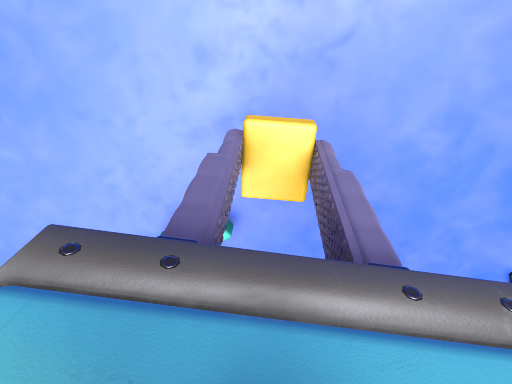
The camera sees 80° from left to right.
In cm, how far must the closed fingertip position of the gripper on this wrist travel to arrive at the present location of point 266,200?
17.7

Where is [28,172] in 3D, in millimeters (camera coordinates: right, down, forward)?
(-283, -24, 379)

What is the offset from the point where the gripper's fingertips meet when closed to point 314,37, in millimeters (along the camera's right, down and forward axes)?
(41, -119, 82)

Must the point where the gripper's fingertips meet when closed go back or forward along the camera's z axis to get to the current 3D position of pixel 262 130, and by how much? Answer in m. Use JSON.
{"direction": "back", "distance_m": 0.021}

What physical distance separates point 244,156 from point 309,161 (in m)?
0.041

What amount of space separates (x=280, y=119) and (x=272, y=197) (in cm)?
5.2

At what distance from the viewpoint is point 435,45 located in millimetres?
286

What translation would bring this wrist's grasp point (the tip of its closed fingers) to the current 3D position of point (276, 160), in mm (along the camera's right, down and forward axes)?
(-1, 7, -12)

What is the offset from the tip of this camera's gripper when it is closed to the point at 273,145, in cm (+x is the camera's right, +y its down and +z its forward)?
(-0.3, -0.2, -1.6)

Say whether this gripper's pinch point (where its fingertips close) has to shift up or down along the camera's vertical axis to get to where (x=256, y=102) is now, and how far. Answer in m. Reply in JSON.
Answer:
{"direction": "up", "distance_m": 0.067}

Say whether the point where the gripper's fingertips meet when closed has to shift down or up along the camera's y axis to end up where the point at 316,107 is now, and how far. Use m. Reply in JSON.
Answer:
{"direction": "up", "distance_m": 0.061}

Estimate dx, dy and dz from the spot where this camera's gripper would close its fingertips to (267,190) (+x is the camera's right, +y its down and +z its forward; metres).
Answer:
(-0.006, 0.026, -0.001)

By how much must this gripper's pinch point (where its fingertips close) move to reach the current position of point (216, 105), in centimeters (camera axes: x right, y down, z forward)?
(-5.6, -6.5, 11.9)

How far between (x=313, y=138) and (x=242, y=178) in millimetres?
53

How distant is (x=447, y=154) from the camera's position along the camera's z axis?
33.7 cm

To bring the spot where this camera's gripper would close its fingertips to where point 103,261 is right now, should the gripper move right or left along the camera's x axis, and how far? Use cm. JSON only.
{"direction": "left", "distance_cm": 5.0}

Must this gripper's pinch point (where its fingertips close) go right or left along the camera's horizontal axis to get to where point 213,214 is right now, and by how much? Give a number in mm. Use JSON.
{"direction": "left", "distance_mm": 30}

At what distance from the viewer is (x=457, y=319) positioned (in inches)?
2.66

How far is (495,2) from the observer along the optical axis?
0.877 ft

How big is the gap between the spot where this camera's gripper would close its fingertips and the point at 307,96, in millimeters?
136
